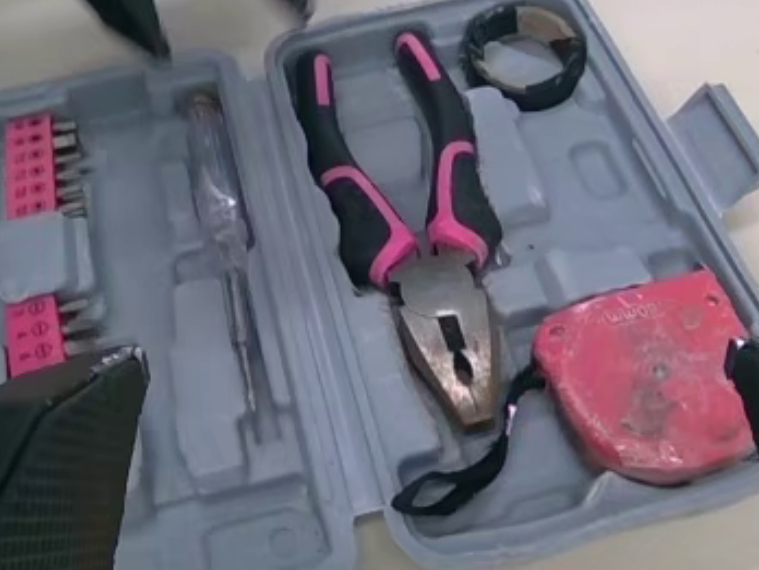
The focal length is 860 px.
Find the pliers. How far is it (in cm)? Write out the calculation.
Location: (441, 300)
Opposite edges: (340, 254), (494, 211)
Size in pixels = sqrt((494 - 340)^2 + (254 - 211)^2) = 160 px
Actual size: about 4.9 cm
Depth = focal length * actual size / size in pixels = 860 * 4.9 / 160 = 26.3 cm
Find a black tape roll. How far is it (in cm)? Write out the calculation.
Location: (504, 22)
Opposite edges: (467, 27), (577, 80)
Size in pixels = sqrt((577 - 467)^2 + (80 - 27)^2) = 122 px
Actual size: about 4.4 cm
Depth = focal length * actual size / size in pixels = 860 * 4.4 / 122 = 31.0 cm
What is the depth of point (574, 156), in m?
0.287
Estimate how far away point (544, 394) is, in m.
0.241
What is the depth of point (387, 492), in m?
0.220
